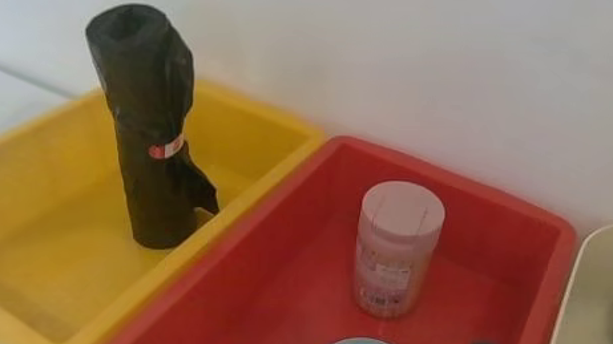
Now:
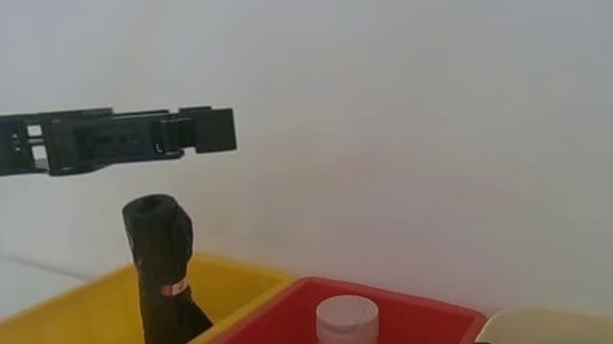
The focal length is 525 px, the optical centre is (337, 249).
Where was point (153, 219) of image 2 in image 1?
[136, 52]
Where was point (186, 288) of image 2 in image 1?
[183, 145]
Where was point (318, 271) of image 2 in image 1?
[355, 125]
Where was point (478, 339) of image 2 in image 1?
[575, 273]
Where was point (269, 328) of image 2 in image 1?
[293, 210]
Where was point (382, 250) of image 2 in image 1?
[449, 113]
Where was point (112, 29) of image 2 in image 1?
out of view
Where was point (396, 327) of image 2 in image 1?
[453, 218]
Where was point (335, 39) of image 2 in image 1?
out of view
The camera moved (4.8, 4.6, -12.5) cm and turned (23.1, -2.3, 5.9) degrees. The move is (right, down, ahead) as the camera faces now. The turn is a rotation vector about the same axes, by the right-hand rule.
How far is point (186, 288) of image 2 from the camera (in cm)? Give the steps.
Match in image 1: (183, 145)
Lens distortion: small
Without the rotation = (183, 145) rotated by (-23.1, 2.3, -5.9) degrees = (206, 375)
Parallax in y = 375 − 288 = 87 px
Pixels from centre = 375 − 249 = 126 px
Depth = (focal length × move down − pixels from centre × move ahead) / parallax = (525 × 4.6 − 126 × (-12.5)) / 87 = (2415 − (-1575)) / 87 = 3990 / 87 = 45.9 cm
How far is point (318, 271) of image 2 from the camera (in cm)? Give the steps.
Match in image 1: (355, 125)
Lens distortion: small
Without the rotation = (355, 125) rotated by (-23.1, 2.3, -5.9) degrees = (374, 337)
Parallax in y = 337 − 271 = 66 px
Pixels from centre = 337 − 249 = 88 px
Depth = (focal length × move down − pixels from centre × move ahead) / parallax = (525 × 4.6 − 88 × (-12.5)) / 66 = (2415 − (-1100)) / 66 = 3515 / 66 = 53.3 cm
